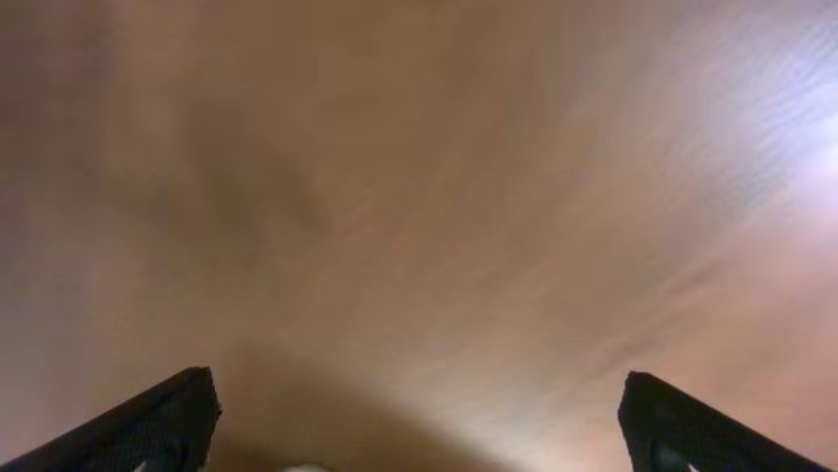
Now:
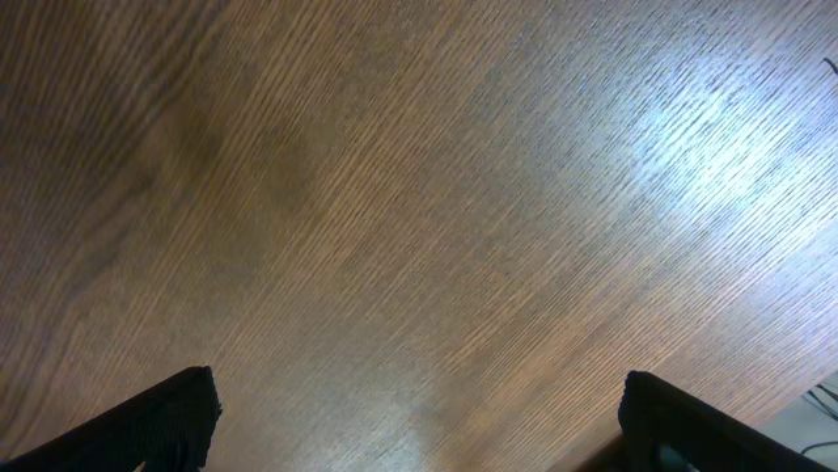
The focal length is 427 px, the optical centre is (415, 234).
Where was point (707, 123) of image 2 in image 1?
out of view
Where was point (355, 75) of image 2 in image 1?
out of view
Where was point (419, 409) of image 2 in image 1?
out of view
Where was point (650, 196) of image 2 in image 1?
out of view
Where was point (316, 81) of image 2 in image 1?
out of view
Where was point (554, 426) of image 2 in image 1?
out of view
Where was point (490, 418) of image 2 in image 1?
out of view
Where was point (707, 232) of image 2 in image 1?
out of view
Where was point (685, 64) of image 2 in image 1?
out of view
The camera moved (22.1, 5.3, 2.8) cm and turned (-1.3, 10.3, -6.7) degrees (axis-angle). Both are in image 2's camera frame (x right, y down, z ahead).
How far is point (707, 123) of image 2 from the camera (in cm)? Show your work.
In image 1: out of view, so can't triangulate
Estimated depth ~ 19.5 cm
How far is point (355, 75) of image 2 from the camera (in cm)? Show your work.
In image 1: out of view, so can't triangulate
Estimated depth ~ 18.5 cm
